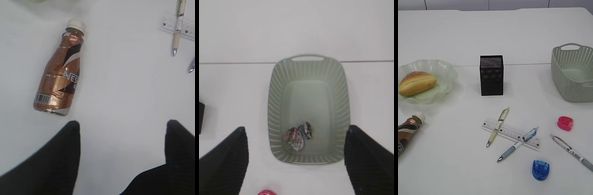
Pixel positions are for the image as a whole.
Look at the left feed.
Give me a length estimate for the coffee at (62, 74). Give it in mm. 156 mm
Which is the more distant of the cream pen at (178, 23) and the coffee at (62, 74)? the cream pen
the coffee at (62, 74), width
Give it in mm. 53 mm
